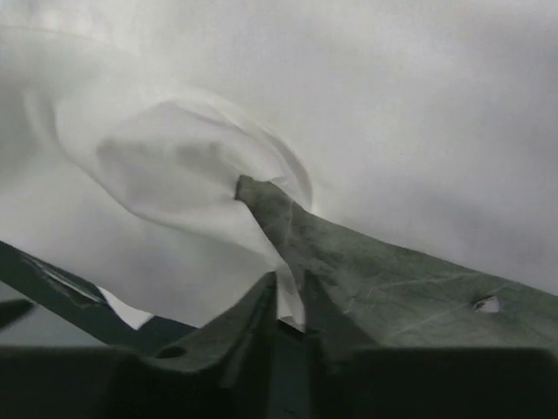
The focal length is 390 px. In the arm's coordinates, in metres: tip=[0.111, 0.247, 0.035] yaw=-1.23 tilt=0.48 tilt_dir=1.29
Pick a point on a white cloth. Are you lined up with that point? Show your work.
White cloth: at (445, 125)
Spot straight below the gripper: (314, 246)
Error right in the image: about 0.043 m
Error up in the image: about 0.059 m
Image right, in the arm's axes = (cos(yaw), sin(yaw)) = (cos(-1.23), sin(-1.23)) = (0.334, -0.942)
Image up, in the arm's axes = (-sin(yaw), cos(yaw)) = (0.942, 0.334)
Move = error right * image right + error up * image up = 0.043 * (0.334, -0.942) + 0.059 * (0.942, 0.334) = (0.070, -0.021) m
Goal = tip + move = (0.111, 0.247) + (0.070, -0.021) = (0.181, 0.226) m
Distance to move = sqrt(0.070^2 + (-0.021)^2) = 0.073 m
Lined up (within 0.02 m)? 0.073 >= 0.02, so no
